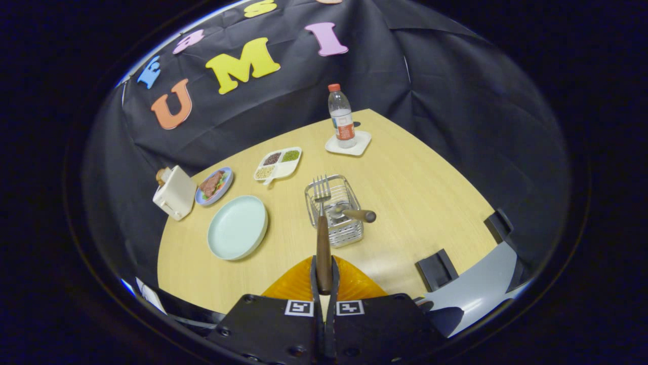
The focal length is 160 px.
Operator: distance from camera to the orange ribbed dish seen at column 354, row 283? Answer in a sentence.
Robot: It's roughly 8.9 cm from the lens.
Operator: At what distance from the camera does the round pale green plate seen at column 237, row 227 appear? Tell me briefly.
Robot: 36.4 cm.
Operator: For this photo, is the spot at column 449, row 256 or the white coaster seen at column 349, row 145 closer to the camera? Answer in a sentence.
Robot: That's the spot at column 449, row 256.
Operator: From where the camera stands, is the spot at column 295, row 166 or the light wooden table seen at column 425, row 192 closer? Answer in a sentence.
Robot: I'd say the light wooden table seen at column 425, row 192.
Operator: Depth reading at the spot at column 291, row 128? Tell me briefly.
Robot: About 84.5 cm from the camera.
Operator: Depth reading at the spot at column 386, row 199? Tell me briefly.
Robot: Estimated at 32.2 cm.
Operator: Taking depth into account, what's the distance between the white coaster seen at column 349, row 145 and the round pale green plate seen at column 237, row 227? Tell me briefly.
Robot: Roughly 41.6 cm.
